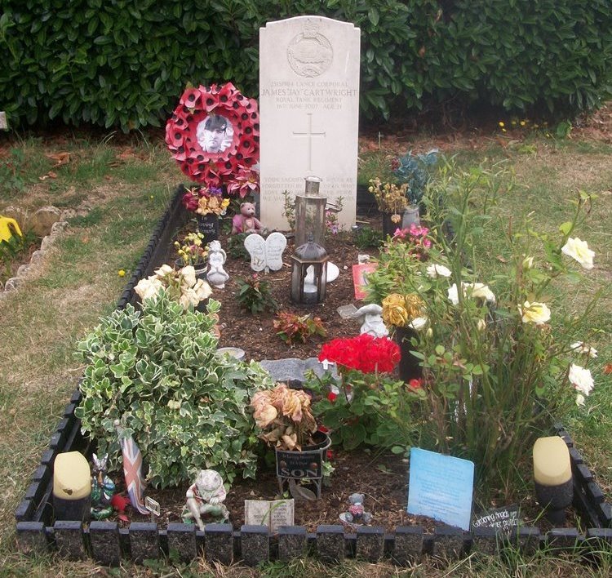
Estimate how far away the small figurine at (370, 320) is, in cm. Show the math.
Opposite edges: (354, 313), (388, 335)
True span ≈ 19.9 cm
Span in pixels = sqrt((388 - 354)^2 + (335 - 313)^2) = 40 px
Focal length ≈ 790 px
Depth = focal length * true span / span in pixels = 790 * 19.9 / 40 = 393.0 cm
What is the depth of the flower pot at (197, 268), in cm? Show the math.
Opposite edges: (174, 265), (207, 268)
True span ≈ 21.1 cm
Span in pixels = sqrt((207 - 174)^2 + (268 - 265)^2) = 33 px
Depth = focal length * true span / span in pixels = 790 * 21.1 / 33 = 505.1 cm
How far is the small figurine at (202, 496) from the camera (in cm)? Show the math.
Opposite edges: (202, 469), (202, 531)
True span ≈ 21.6 cm
Span in pixels = 531 - 469 = 62 px
Depth = focal length * true span / span in pixels = 790 * 21.6 / 62 = 275.2 cm
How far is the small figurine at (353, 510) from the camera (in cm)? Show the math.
Opposite edges: (339, 515), (371, 515)
True span ≈ 11.7 cm
Span in pixels = 371 - 339 = 32 px
Depth = focal length * true span / span in pixels = 790 * 11.7 / 32 = 288.8 cm
